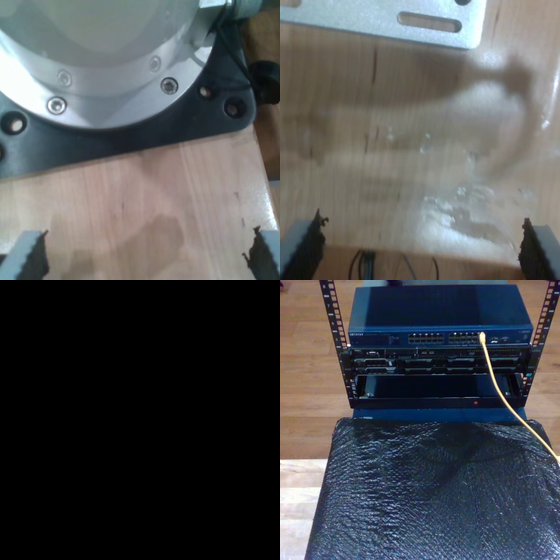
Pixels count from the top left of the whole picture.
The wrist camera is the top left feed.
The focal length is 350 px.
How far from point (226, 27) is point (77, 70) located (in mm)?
72

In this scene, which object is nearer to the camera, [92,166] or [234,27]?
[234,27]

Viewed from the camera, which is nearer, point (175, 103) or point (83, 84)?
point (83, 84)

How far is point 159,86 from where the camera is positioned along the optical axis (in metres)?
0.14

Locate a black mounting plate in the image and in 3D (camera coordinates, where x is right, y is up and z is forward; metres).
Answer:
(147, 131), at (0.003, 0.004, 0.167)

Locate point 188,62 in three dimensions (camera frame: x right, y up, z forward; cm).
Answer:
(1.9, 3.1, 14.3)

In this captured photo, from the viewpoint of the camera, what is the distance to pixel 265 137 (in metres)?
0.99

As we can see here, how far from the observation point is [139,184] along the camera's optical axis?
0.605 ft

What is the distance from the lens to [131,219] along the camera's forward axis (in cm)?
18.2

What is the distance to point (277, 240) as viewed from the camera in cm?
11.6

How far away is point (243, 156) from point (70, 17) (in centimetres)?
13.9

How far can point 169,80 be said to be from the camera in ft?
0.47

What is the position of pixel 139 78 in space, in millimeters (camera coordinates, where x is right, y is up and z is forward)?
(0, 21, 120)

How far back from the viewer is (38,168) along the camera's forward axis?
0.18m

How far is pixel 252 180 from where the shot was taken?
188 mm

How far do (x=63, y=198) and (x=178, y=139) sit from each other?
6.5 cm

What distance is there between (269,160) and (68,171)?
2.933ft

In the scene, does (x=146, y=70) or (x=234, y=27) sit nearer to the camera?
(x=146, y=70)
